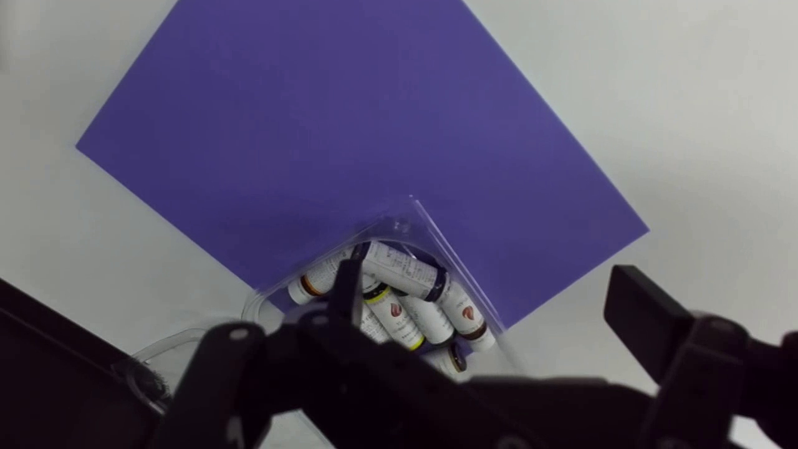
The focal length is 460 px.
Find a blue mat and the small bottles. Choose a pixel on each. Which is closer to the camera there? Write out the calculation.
Blue mat: at (373, 111), depth ≈ 30.1 cm
Small bottles: at (396, 317), depth ≈ 34.6 cm
Compare the depths: 30.1 < 34.6
Answer: blue mat
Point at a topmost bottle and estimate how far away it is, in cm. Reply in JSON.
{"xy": [401, 268], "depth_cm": 30.1}
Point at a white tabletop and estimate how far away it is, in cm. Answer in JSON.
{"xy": [704, 125], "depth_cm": 29.5}
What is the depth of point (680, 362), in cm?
9.4
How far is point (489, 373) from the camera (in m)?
0.397
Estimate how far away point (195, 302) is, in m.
0.380
